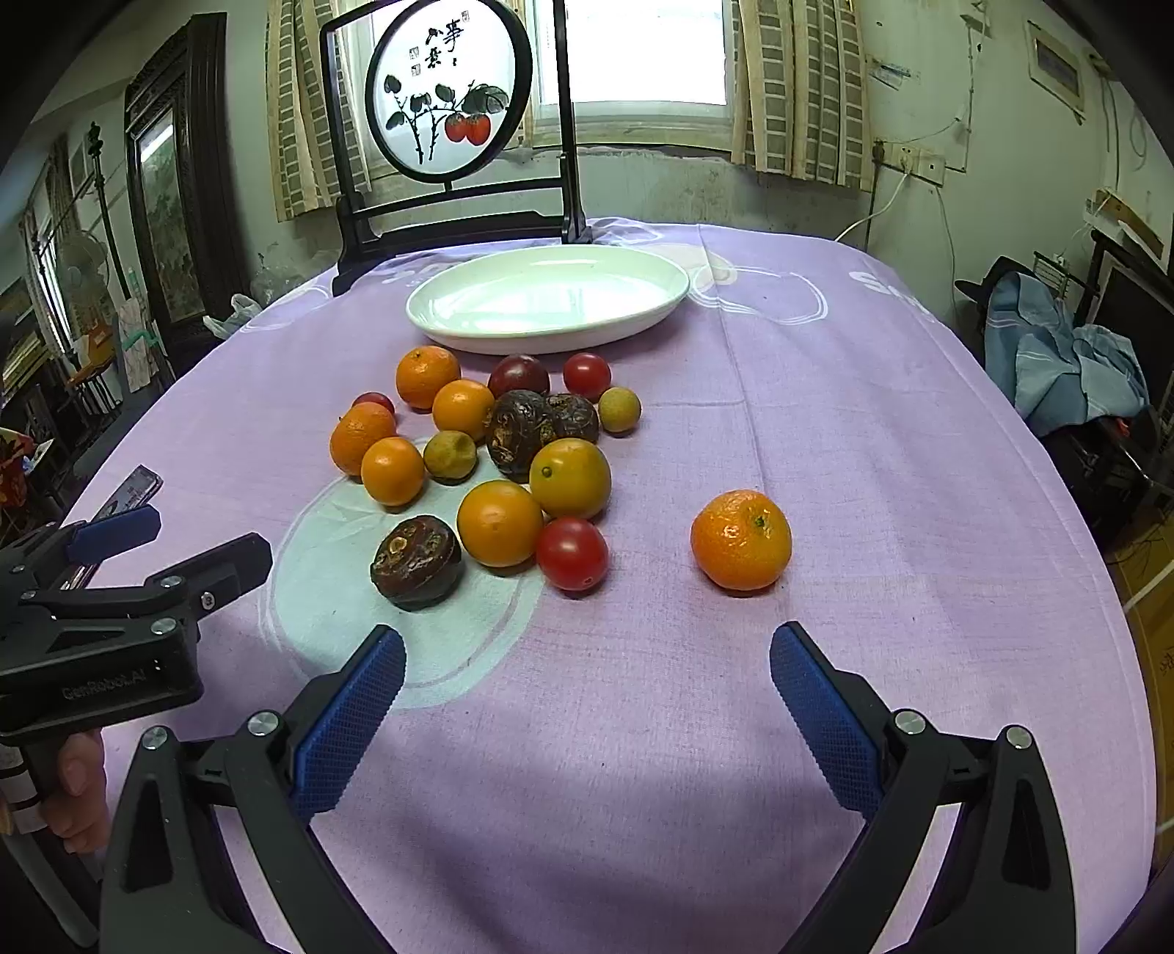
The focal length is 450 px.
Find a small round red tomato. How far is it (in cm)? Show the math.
Position in the image: (572, 551)
Edge pixels: (572, 517), (572, 591)
Size in the image = 591 − 517 = 74 px
Actual size ≈ 3.0 cm
Distance from the camera = focal length × actual size ÷ size in the image = 450 × 3.0 ÷ 74 = 18.2 cm
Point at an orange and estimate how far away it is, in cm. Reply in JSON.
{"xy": [739, 538], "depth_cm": 17.1}
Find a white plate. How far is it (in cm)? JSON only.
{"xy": [544, 299], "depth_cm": 40.5}
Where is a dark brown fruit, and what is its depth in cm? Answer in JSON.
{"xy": [417, 564], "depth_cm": 17.7}
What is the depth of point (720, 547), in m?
0.17
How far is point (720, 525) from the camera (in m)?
0.18
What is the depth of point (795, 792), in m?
0.12
